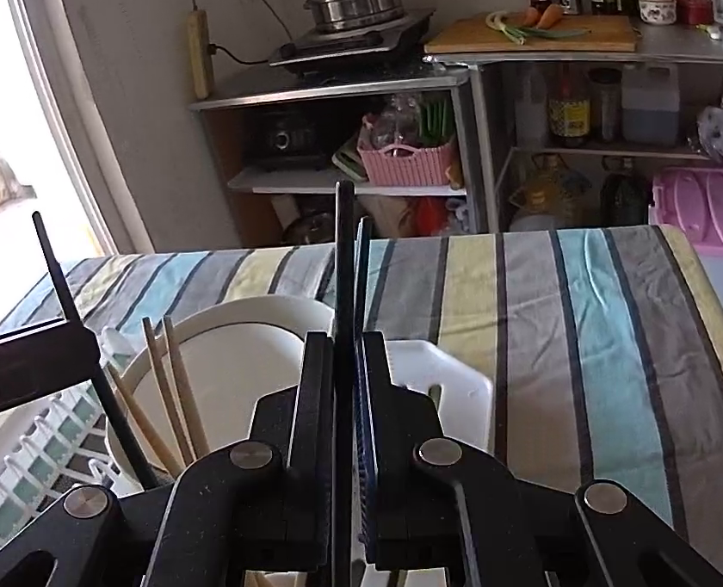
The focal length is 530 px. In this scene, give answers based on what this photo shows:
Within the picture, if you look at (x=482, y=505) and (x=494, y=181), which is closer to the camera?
(x=482, y=505)

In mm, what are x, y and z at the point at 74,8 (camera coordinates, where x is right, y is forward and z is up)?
(-631, 911, 605)

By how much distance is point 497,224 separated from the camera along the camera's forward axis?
1.22 meters

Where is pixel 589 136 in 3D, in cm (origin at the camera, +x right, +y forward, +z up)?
(60.7, 126.6, 39.6)

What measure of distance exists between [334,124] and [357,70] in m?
0.24

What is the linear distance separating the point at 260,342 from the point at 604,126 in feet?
4.02

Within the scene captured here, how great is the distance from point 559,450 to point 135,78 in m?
1.20

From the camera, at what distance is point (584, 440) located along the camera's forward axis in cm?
29.4

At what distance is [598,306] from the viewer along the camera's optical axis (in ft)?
1.24

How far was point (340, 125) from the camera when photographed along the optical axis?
1.32 m

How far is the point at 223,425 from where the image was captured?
12.08 inches

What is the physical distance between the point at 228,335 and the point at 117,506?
26.2cm

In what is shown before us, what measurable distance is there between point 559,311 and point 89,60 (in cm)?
109.7

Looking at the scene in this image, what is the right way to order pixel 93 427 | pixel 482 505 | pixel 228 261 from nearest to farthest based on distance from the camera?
pixel 482 505 → pixel 93 427 → pixel 228 261

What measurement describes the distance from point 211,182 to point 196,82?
0.28 metres

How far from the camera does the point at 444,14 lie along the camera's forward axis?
131.8cm

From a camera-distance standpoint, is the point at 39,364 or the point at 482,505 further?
the point at 39,364

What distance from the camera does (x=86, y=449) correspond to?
354 millimetres

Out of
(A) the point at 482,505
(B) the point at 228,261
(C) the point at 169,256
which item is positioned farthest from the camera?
(C) the point at 169,256

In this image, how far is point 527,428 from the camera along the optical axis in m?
0.31

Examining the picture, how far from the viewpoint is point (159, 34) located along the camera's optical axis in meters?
1.12

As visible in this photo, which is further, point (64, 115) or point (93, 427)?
point (64, 115)

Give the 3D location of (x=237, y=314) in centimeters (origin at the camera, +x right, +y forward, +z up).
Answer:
(-7.9, 33.5, -1.4)
